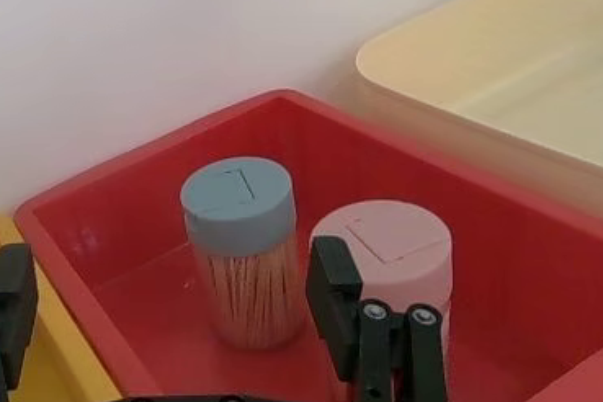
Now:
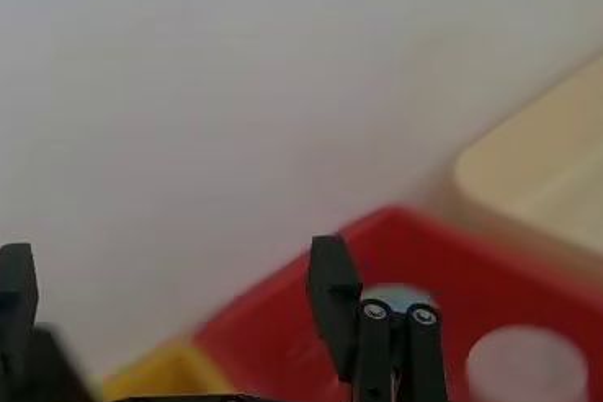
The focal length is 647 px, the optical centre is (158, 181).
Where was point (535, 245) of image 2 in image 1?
[427, 126]
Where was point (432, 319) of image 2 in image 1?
on the gripper
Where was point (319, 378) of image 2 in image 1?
[168, 276]
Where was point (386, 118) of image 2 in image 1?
out of view
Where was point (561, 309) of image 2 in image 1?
[444, 193]
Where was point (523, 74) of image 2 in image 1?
out of view
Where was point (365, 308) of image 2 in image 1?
on the gripper
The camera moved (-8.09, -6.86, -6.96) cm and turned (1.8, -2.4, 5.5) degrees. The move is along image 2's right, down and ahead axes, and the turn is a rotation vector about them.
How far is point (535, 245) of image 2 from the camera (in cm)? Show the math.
Same point in image 1: (427, 126)
Lens distortion: small
Without the rotation = (427, 126) rotated by (-1.8, 2.4, -5.5) degrees = (453, 118)
Parallax in y = 118 - 245 = -127 px
Pixels from centre = 118 - 181 = -63 px
Depth = (focal length * move down - pixels from centre * move ahead) / parallax = (647 * (-6.86) - (-63) * (-6.96)) / (-127) = (-4438.42 - 438.48) / (-127) = -4876.9 / (-127) = 38.4 cm
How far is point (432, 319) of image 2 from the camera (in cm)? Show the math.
Same point in image 1: it moves with the camera, so can't triangulate
Estimated depth: about 14.9 cm
